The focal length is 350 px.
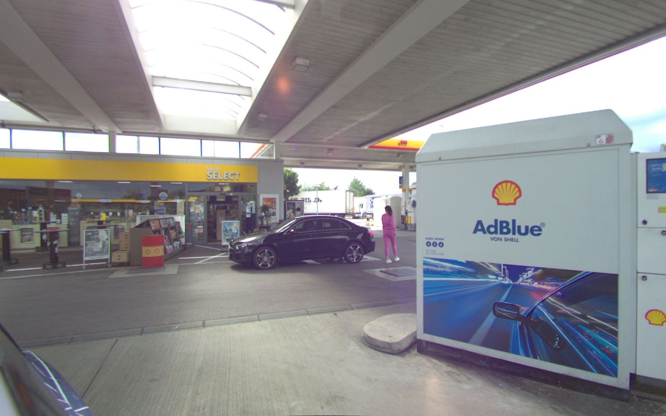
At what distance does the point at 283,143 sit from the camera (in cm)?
1782

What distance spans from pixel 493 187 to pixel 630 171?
0.97 metres

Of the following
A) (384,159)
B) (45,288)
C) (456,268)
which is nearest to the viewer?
(45,288)

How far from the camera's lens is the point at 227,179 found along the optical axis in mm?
16349

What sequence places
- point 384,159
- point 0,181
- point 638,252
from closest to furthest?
point 638,252
point 0,181
point 384,159

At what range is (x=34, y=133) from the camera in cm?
1427

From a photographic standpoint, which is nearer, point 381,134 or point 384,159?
point 381,134

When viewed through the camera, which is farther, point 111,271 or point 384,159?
point 384,159

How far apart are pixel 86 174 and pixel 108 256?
6.20m

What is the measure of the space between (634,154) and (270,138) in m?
15.5

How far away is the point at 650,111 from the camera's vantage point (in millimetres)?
2564

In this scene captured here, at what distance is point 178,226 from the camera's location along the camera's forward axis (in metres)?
13.8

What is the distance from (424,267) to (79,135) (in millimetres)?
14918

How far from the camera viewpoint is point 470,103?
129 inches

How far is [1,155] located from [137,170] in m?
4.65

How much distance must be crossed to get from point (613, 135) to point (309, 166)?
84.1ft

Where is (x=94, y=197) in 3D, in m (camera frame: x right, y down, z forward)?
(-15.11, -0.56, 22.37)

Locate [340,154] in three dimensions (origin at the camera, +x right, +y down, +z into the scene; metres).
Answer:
(0.84, -3.26, 22.27)

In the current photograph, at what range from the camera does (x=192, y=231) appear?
1621 cm

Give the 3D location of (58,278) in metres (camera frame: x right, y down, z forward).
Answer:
(-6.81, 1.75, 8.73)

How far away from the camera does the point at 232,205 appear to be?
2238 centimetres

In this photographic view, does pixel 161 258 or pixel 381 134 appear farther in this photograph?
pixel 381 134

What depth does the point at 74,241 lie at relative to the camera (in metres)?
14.4
